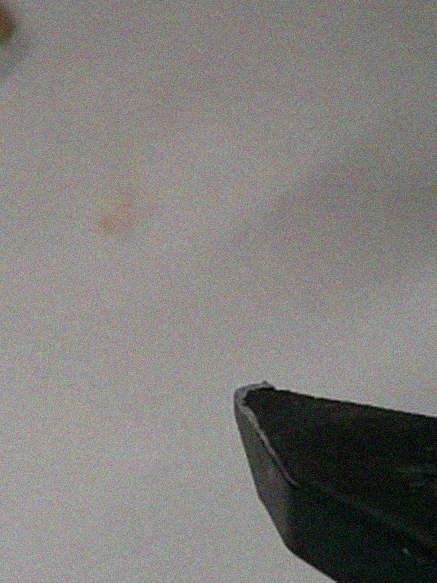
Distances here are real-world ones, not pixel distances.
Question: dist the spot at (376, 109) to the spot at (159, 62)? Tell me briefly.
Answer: ~5 centimetres

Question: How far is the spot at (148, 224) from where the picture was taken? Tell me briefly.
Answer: About 17 centimetres from the camera.

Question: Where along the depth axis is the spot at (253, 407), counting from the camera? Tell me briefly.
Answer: Depth: 10 centimetres.

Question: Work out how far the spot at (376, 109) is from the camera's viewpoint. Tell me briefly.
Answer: 16 centimetres from the camera.

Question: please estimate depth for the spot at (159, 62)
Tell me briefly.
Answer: About 16 centimetres.

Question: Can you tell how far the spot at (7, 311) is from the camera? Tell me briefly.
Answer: 18 centimetres from the camera.

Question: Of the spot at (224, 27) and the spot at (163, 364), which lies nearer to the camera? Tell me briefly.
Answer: The spot at (224, 27) is the nearer one.

